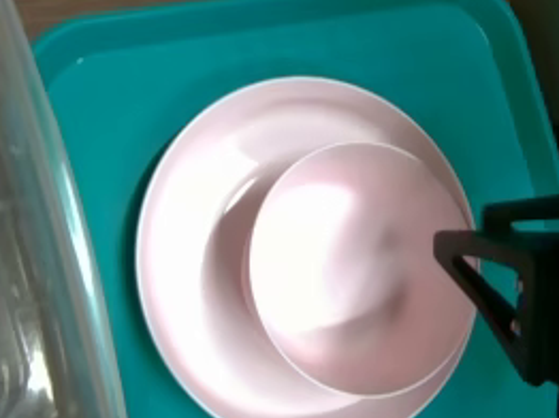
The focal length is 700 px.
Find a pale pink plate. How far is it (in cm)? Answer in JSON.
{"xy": [361, 308], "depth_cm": 36.8}
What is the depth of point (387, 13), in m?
0.406
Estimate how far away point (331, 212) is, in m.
0.367
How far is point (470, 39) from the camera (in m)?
0.428
